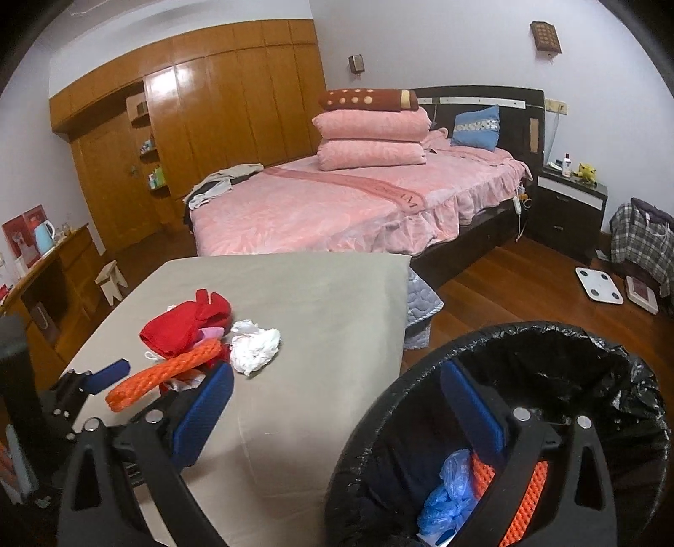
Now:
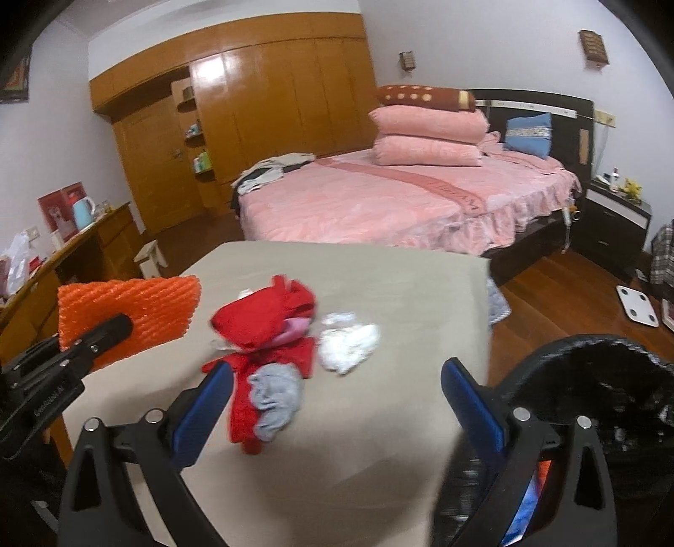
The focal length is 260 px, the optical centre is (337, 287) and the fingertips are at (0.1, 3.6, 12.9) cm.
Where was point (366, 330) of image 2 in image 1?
[268, 334]
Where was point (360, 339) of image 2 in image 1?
[263, 343]
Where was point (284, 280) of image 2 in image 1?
[207, 293]
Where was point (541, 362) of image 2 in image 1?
[448, 356]
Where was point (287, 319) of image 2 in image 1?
[201, 329]
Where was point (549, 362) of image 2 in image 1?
[458, 358]
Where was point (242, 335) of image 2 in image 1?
[163, 345]
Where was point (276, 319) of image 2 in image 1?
[191, 329]
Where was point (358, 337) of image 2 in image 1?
[260, 341]
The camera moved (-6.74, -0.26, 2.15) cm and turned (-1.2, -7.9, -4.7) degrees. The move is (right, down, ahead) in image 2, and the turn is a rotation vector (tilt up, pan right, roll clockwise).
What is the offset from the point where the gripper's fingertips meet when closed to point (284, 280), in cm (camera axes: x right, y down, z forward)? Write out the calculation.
In image 1: (207, 293)
Lens distortion: too large to triangulate
Depth by eye ≈ 33.2 cm
Right of the camera = (x − centre x) × depth / focal length = (284 − 337) × 33.2 / 260 = -6.8 cm
Down from the camera = (y − centre y) × depth / focal length = (280 − 287) × 33.2 / 260 = -0.9 cm
Offset = (right, down, depth) − fingertips = (-6.8, -0.9, 33.2) − (0.1, 3.6, 12.9) = (-6.9, -4.5, 20.3) cm
Between the fingers? no
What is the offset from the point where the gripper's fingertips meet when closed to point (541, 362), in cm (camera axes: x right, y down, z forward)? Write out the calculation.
In image 1: (448, 356)
Lens distortion: too large to triangulate
Depth by eye ≈ 18.4 cm
Right of the camera ≈ 19.7 cm
Down from the camera ≈ 7.1 cm
Offset = (right, down, depth) − fingertips = (19.7, 7.1, 18.4) − (0.1, 3.6, 12.9) = (19.6, 3.5, 5.5) cm
Between the fingers? no
